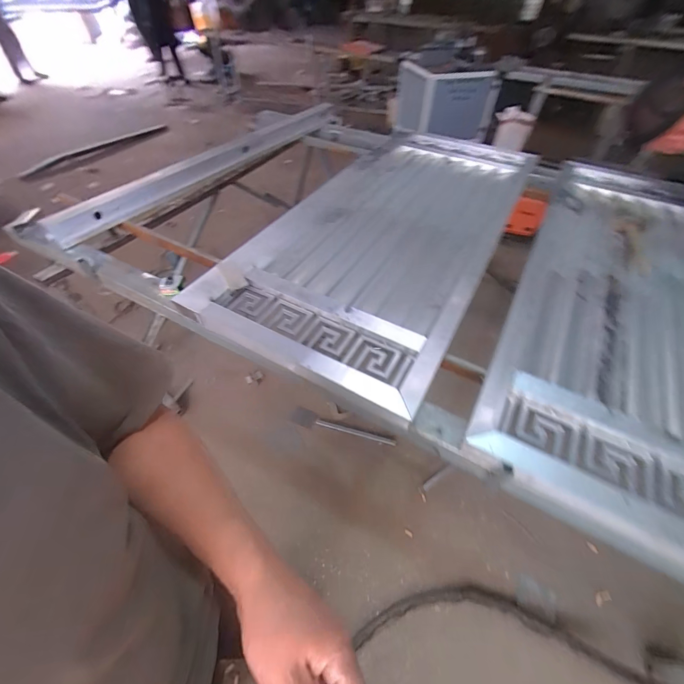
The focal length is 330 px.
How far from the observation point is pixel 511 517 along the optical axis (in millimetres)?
1243

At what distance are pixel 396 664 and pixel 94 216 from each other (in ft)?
6.060

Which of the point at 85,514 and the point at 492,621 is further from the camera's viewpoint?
the point at 492,621

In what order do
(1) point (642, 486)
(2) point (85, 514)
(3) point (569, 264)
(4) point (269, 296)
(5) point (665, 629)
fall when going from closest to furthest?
1. (2) point (85, 514)
2. (1) point (642, 486)
3. (4) point (269, 296)
4. (3) point (569, 264)
5. (5) point (665, 629)

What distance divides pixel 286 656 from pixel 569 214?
1555 mm

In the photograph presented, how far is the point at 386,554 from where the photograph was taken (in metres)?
1.251

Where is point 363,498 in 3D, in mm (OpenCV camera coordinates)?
(92, 666, 1396)

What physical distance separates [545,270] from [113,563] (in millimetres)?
1129

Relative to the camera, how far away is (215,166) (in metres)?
1.493

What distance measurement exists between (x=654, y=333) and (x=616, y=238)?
18.75 inches

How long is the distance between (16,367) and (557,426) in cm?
83.2

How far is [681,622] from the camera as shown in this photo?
3.775 ft

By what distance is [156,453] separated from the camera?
324 mm

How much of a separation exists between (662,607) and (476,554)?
756 millimetres

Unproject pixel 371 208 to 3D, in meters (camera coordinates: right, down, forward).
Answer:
(0.115, -0.523, 1.278)

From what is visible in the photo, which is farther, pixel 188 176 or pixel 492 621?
pixel 188 176

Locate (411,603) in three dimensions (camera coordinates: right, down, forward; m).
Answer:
(0.242, 0.910, 1.136)

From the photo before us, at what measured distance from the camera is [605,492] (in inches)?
22.15

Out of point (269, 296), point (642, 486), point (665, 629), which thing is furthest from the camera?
point (665, 629)

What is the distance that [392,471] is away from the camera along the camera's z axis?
4.720ft

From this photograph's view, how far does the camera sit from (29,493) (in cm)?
19.1

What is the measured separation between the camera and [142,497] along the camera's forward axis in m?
0.292

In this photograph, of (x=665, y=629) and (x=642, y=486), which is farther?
(x=665, y=629)
